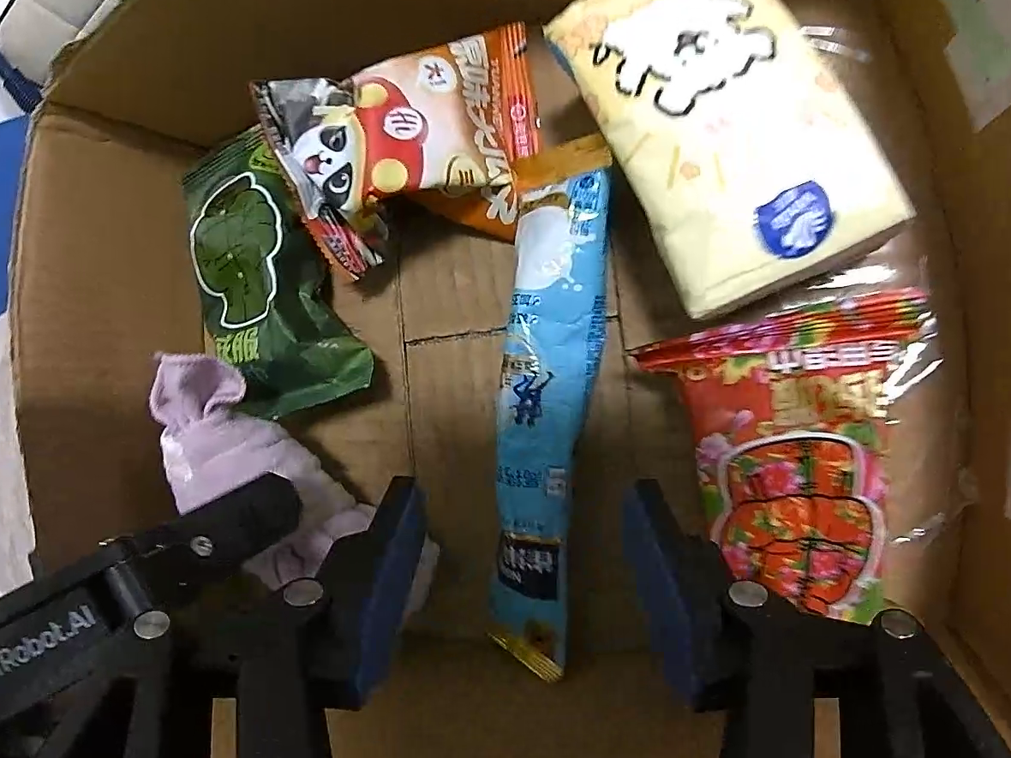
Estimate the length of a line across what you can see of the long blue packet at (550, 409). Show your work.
Actual size: about 2.4 cm
Edge pixels: (496, 403), (586, 414)
Apparent size = sqrt((586 - 496)^2 + (414 - 403)^2) = 91 px
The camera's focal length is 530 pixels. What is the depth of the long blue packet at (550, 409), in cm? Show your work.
Distance = focal length * actual size / apparent size = 530 * 2.4 / 91 = 14.0 cm
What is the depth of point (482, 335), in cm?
15.7
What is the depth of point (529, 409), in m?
0.140
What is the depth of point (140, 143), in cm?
16.3
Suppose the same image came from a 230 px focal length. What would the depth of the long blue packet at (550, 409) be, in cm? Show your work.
Distance = focal length * actual size / apparent size = 230 * 2.4 / 91 = 6.1 cm
